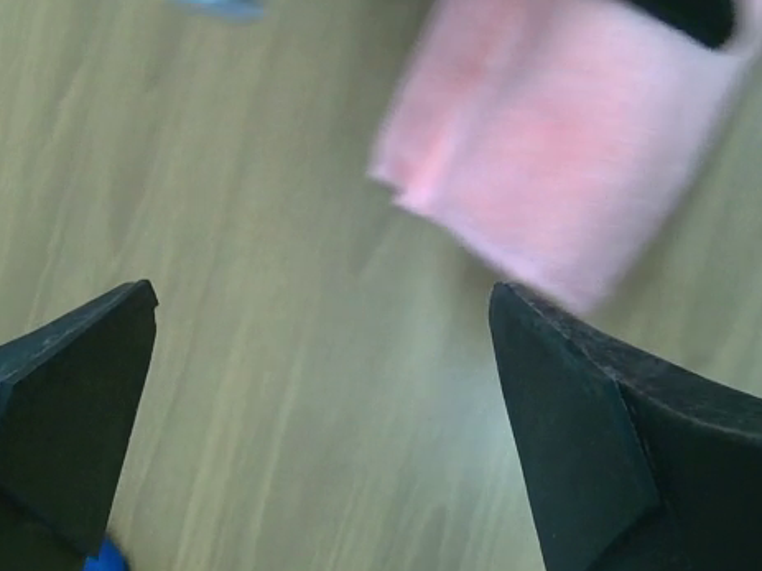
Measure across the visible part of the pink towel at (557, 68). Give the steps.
Actual size ≈ 12.1 cm
Edge pixels: (437, 5), (706, 147)
Apparent size = √((706 - 437)² + (147 - 5)²) = 304 px
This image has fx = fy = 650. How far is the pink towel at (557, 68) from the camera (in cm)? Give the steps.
Depth = focal length · actual size / apparent size = 650 · 12.1 / 304 = 25.9 cm
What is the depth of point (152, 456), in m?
0.34
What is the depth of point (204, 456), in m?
0.32
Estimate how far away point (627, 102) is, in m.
0.22
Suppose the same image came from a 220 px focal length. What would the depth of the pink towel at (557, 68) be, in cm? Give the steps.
Depth = focal length · actual size / apparent size = 220 · 12.1 / 304 = 8.8 cm
